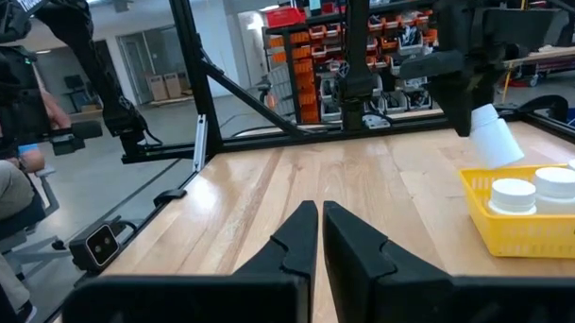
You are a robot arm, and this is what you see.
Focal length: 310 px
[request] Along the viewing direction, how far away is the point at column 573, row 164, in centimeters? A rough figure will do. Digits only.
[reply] 31
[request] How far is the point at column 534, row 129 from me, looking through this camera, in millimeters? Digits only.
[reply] 610
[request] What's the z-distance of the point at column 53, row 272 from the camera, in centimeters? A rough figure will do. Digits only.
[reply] 169
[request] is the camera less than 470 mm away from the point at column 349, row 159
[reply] No
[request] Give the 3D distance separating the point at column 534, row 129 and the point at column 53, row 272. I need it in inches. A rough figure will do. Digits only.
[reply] 87
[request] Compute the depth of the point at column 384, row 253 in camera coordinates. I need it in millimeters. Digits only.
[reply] 66
